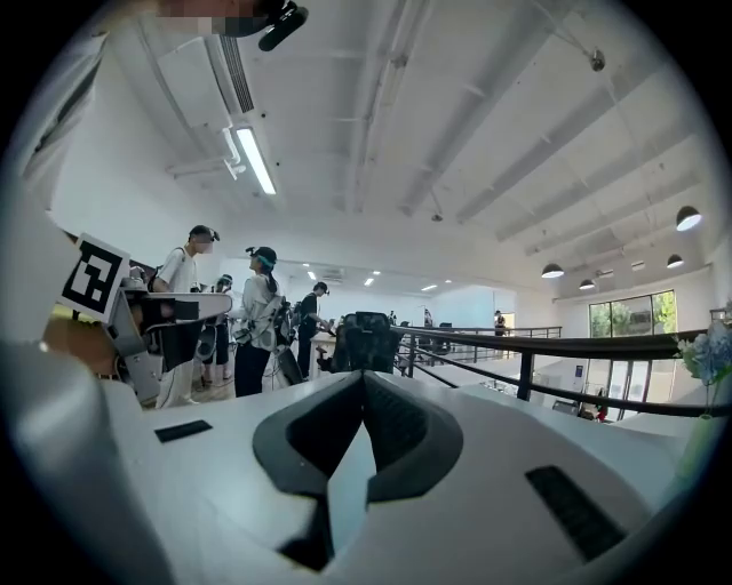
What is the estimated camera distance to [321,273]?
4.234 meters

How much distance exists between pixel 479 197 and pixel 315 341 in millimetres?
3970

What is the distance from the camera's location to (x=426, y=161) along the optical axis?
2.351m

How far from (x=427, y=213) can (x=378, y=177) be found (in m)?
1.424

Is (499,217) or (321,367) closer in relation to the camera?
(321,367)

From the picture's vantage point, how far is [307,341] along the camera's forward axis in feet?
7.972

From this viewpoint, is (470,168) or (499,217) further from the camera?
(499,217)

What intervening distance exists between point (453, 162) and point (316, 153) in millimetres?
2171

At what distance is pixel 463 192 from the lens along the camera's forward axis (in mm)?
2829

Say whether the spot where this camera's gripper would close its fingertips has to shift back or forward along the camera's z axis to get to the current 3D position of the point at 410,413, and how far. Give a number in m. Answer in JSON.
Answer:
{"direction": "back", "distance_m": 0.040}

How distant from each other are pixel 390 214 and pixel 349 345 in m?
3.111

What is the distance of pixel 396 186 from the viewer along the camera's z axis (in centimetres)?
294.2

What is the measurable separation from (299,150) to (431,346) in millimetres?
4555

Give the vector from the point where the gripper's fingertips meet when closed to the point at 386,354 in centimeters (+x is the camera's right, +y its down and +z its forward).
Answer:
(17.5, 53.7, 132.5)

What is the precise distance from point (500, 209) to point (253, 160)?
452.7 centimetres

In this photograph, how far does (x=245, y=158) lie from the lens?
1.603 meters

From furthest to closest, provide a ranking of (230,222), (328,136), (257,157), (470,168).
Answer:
1. (230,222)
2. (470,168)
3. (328,136)
4. (257,157)

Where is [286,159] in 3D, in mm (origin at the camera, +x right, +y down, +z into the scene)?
(-1278, -2039, 2229)

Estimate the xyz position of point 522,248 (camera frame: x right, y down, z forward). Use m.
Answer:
(4.585, -1.138, 3.998)

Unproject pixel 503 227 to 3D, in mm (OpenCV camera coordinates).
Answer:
(3512, -1516, 3600)

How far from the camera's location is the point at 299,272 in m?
4.235

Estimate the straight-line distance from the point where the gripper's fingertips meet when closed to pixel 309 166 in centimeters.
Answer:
324.1

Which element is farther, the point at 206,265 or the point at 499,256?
the point at 499,256

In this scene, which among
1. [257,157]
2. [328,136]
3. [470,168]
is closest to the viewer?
[257,157]

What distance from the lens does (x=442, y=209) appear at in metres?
3.405

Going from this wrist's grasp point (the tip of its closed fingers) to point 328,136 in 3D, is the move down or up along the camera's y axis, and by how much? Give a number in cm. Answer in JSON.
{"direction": "up", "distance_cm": 216.6}

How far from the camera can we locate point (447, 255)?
147.22 inches
